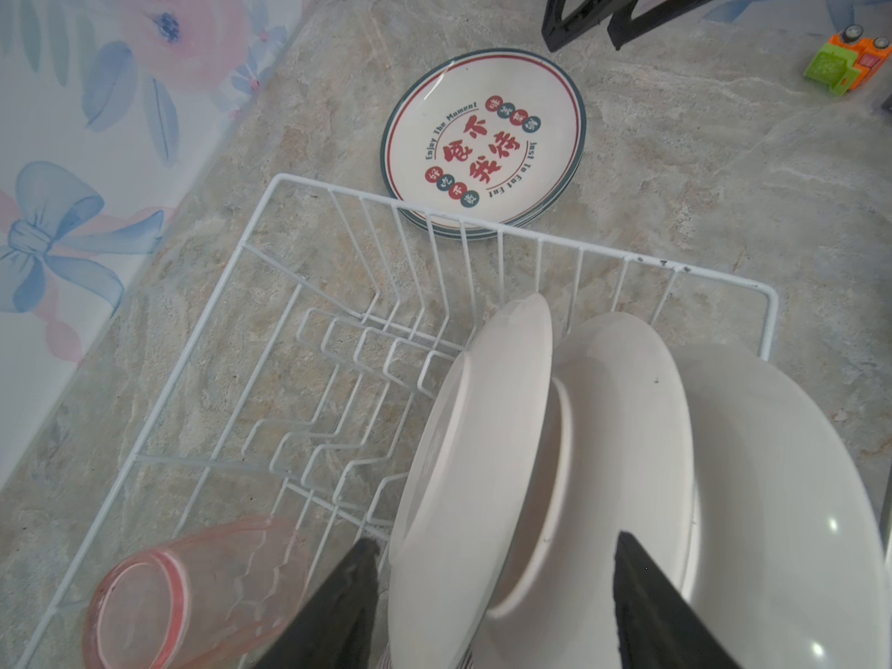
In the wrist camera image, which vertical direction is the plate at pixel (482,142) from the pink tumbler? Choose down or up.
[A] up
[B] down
A
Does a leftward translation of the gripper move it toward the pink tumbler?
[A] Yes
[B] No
A
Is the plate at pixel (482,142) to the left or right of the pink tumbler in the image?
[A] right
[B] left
A
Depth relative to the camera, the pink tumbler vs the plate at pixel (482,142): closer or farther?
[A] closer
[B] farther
A
